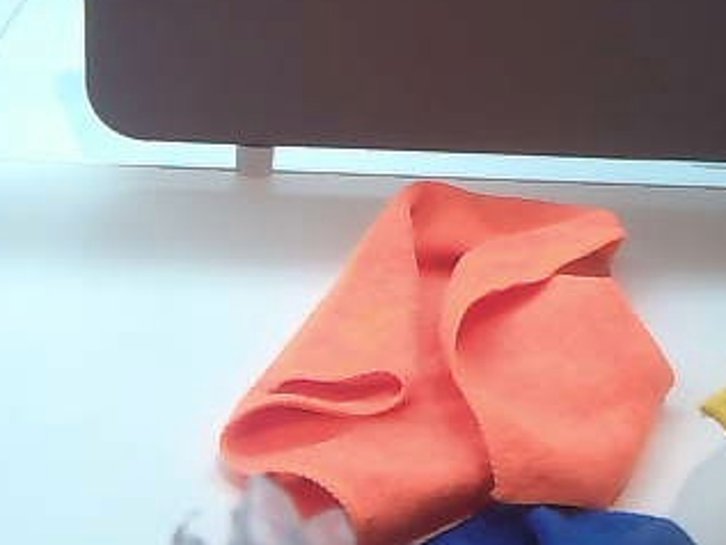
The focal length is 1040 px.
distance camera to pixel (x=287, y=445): 15.3 in
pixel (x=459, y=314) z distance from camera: 16.6 in
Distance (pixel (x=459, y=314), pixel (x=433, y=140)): 9.2 in
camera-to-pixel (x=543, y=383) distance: 16.4 in
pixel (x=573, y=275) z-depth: 19.6 in
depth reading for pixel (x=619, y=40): 24.3 in
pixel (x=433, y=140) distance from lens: 25.0 in
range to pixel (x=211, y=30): 22.9 in
